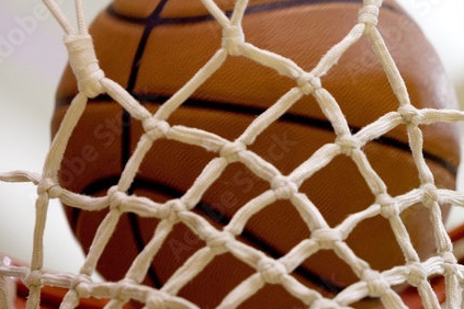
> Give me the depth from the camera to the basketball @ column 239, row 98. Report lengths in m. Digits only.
0.89
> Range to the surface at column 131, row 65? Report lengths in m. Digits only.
0.91
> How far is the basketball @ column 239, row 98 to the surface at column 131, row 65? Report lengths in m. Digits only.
0.07
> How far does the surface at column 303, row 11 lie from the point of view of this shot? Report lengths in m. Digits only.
0.91
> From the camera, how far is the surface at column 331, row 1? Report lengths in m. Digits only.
0.92
